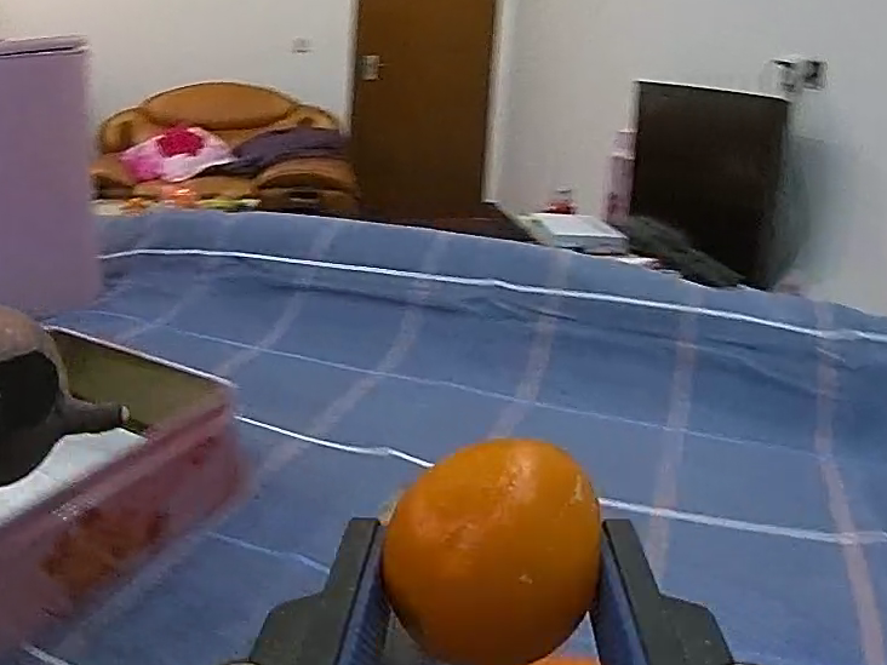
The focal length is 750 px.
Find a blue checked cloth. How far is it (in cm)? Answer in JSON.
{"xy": [794, 434], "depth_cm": 40.2}
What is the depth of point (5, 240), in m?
0.469
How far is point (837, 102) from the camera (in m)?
1.477
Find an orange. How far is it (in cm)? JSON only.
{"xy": [491, 543], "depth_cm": 10.2}
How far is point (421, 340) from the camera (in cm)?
47.4
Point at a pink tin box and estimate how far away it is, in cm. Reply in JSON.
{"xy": [6, 560], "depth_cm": 19.8}
